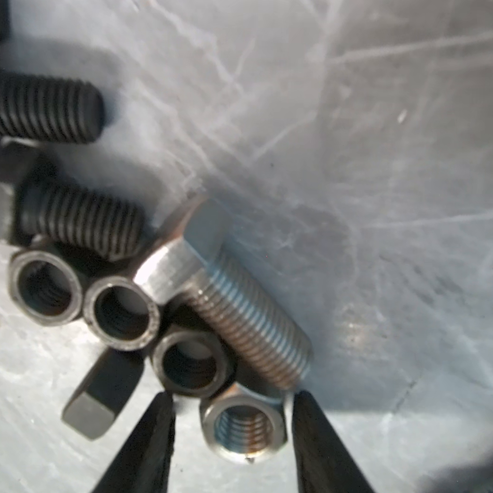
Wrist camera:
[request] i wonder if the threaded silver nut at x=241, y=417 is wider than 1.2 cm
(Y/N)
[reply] Y
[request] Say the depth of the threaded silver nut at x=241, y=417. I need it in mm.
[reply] 92
